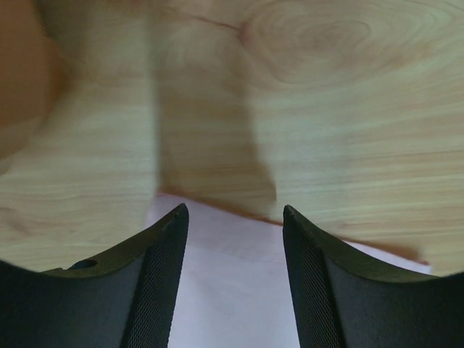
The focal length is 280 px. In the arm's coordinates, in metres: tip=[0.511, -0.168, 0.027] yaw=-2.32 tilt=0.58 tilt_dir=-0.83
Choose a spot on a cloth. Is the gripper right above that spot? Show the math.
Cloth: at (234, 302)
Going straight down, the gripper lands at: (233, 207)
Error right in the image ≈ 0.001 m
Error up in the image ≈ -0.067 m
Image right, in the arm's axes = (cos(yaw), sin(yaw)) = (cos(-2.32), sin(-2.32)) = (-0.681, -0.732)
Image up, in the arm's axes = (-sin(yaw), cos(yaw)) = (0.732, -0.681)
Move = error right · image right + error up · image up = 0.001 · (-0.681, -0.732) + (-0.067) · (0.732, -0.681) = (-0.050, 0.045) m
New position = tip + move = (0.511, -0.168) + (-0.050, 0.045) = (0.461, -0.123) m
Distance to move = √((-0.050)² + 0.045²) = 0.067 m
Lined up (within 0.02 m)? 0.067 ≥ 0.02, so no
